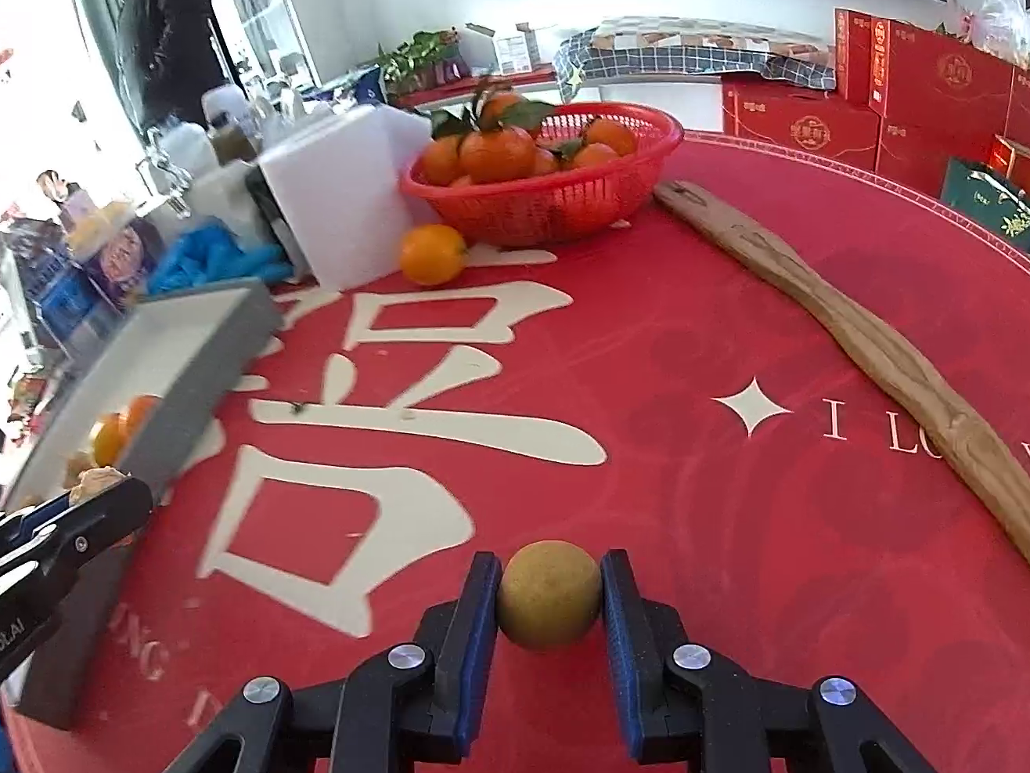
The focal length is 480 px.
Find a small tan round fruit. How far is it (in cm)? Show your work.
Position in the image: (552, 585)
Opposite edges: (548, 540), (548, 648)
Size in pixels = 648 − 540 = 108 px
True size ≈ 2.5 cm
Depth = focal length × true size / size in pixels = 480 × 2.5 / 108 = 11.1 cm
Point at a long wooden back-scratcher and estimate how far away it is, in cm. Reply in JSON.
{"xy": [873, 344], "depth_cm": 16.2}
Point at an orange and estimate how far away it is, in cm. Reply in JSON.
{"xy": [430, 257], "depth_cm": 23.0}
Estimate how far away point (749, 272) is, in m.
0.21
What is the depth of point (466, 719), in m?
0.07
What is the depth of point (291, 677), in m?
0.13
